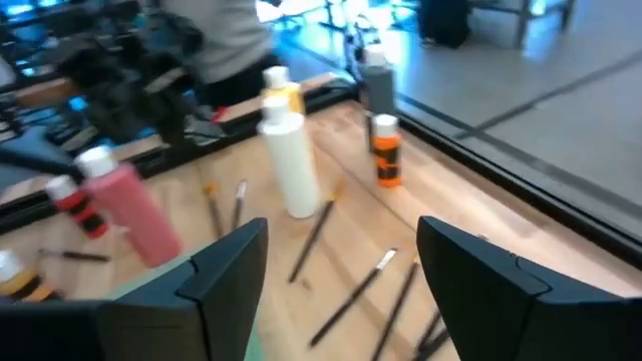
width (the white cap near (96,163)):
3.2 cm.
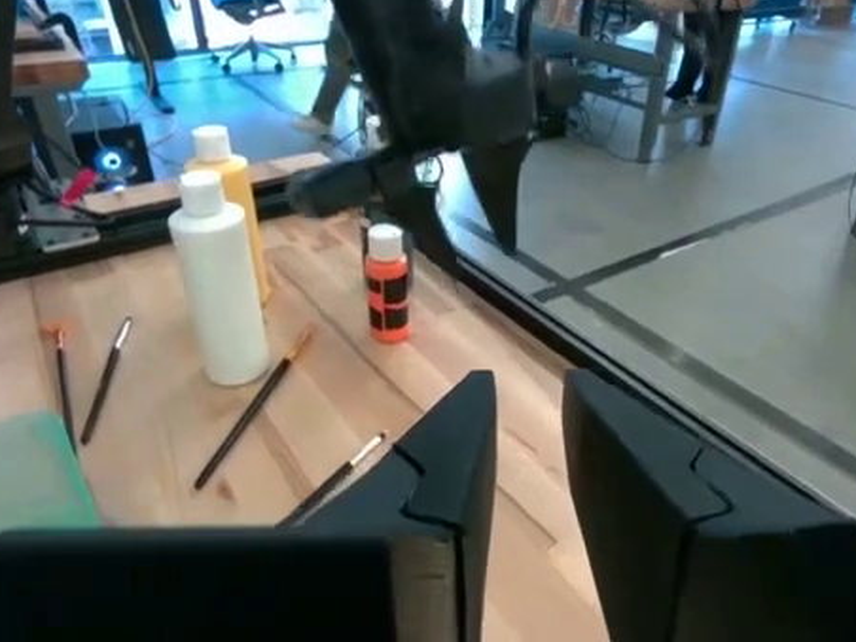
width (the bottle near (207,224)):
4.7 cm.
